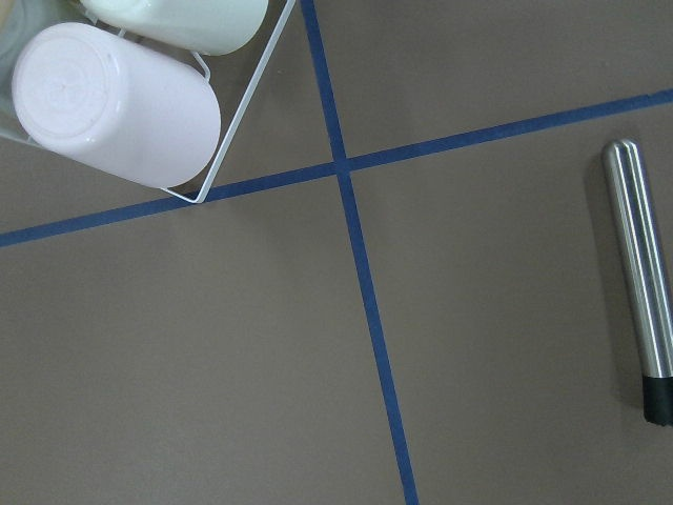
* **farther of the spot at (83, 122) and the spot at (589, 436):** spot at (589, 436)
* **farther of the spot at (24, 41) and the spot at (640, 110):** spot at (640, 110)
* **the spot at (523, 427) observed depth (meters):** 0.373
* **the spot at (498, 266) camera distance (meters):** 0.369
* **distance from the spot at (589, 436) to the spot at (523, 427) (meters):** 0.051
